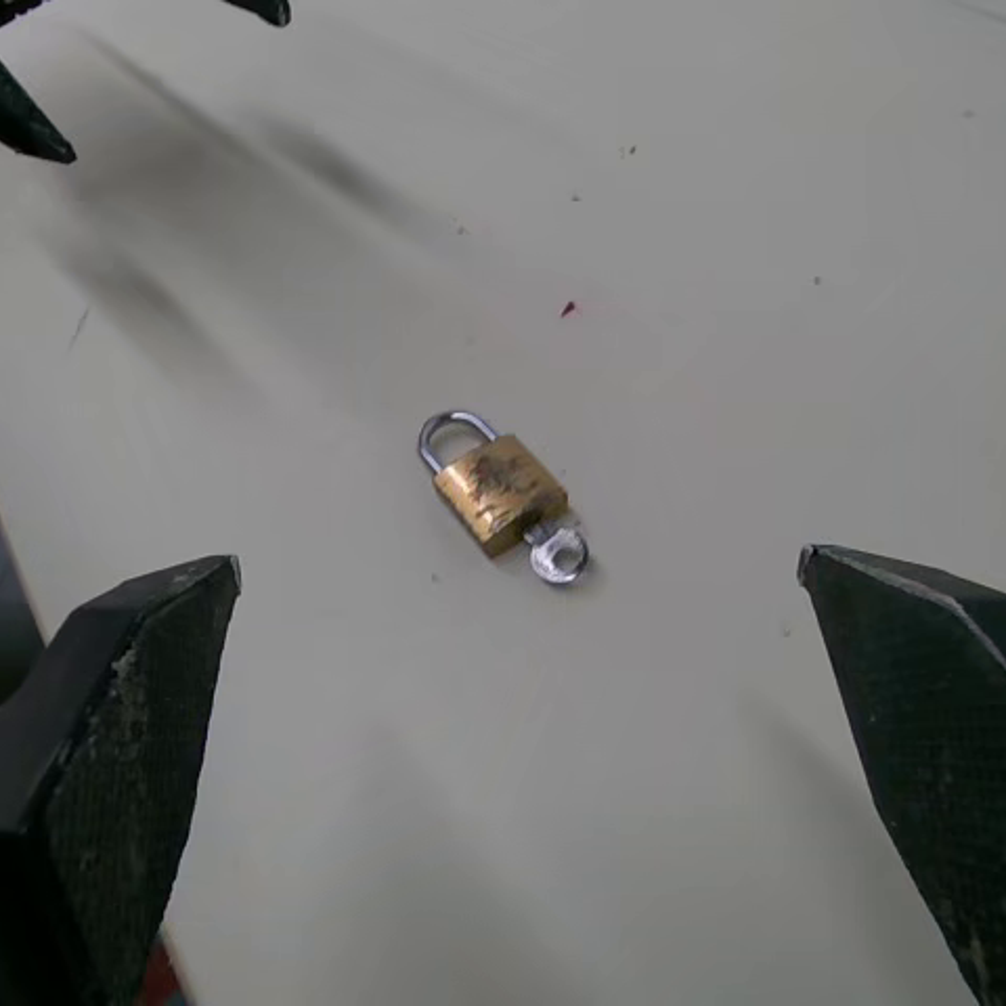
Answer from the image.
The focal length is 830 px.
width check, the brass padlock at 497,487 vs 10 mm: is it wider
True or false?

True.

